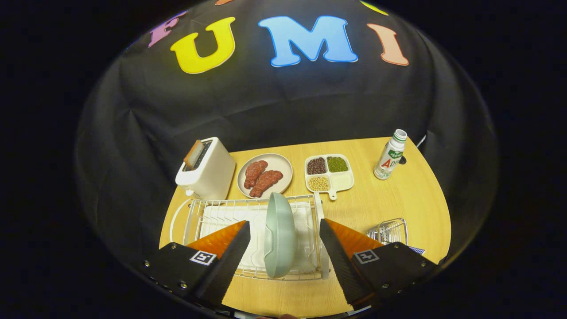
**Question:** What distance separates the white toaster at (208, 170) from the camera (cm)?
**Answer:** 38.8 cm.

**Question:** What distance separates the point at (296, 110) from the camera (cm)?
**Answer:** 56.3 cm.

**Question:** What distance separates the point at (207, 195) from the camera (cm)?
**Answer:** 38.9 cm.

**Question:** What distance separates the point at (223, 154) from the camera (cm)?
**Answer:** 49.3 cm.

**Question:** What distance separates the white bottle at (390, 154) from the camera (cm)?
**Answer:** 32.6 cm.

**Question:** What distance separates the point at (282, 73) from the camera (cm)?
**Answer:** 43.5 cm.

